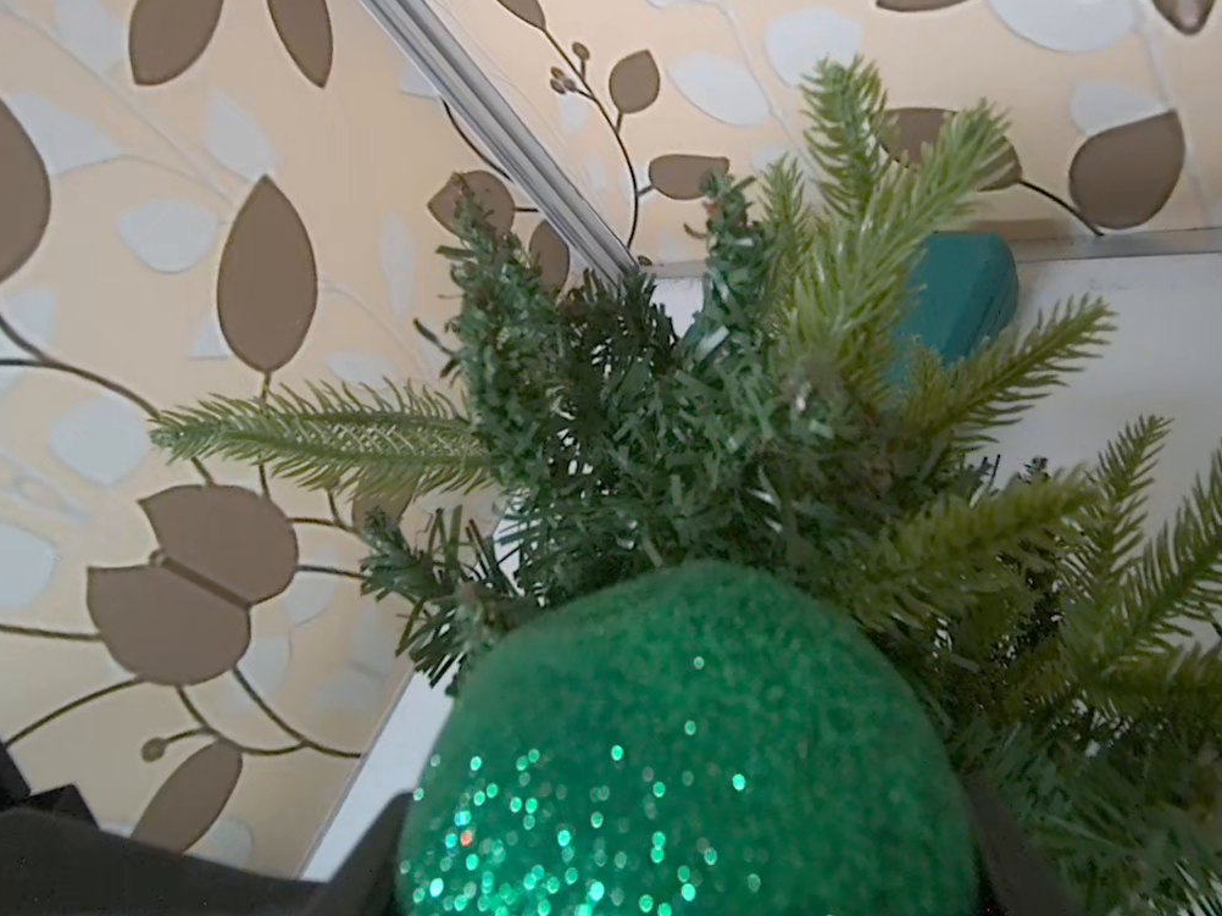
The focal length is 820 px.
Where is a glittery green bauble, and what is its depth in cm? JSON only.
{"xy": [690, 880], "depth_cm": 6.6}
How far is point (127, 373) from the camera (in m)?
0.622
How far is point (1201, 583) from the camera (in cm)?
20.6
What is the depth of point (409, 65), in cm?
76.6
